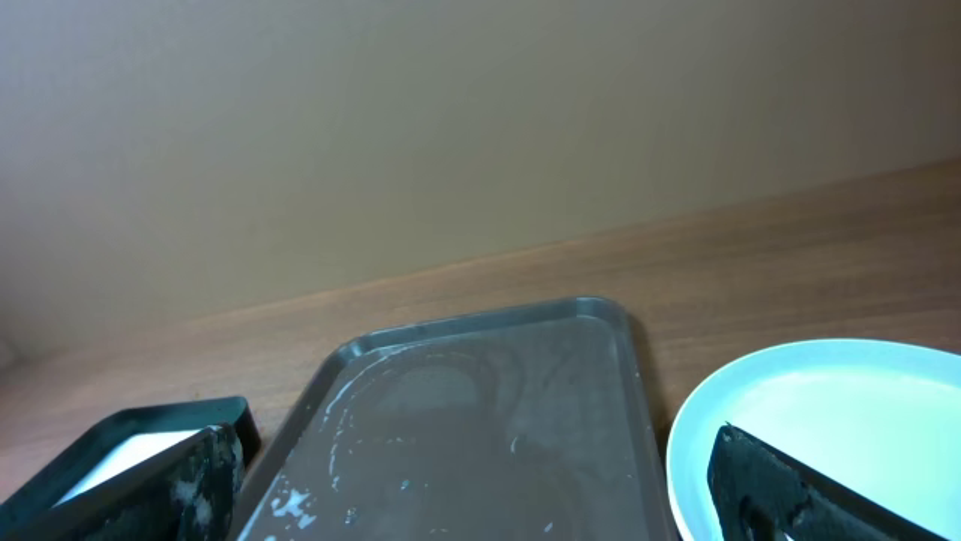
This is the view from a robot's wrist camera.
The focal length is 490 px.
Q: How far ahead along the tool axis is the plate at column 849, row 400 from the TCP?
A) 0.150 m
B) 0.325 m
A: A
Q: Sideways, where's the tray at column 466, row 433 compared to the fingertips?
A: Left by 0.009 m.
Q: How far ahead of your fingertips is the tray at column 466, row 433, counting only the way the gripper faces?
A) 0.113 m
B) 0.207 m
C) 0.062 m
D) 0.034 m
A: B
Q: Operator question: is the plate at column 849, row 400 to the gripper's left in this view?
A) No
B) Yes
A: A
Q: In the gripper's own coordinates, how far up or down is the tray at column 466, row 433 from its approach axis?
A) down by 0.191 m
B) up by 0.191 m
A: A
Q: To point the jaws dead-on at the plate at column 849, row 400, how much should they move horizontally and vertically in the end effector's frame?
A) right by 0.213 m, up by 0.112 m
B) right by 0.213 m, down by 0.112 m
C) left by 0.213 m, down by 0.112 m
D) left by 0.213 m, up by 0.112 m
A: B
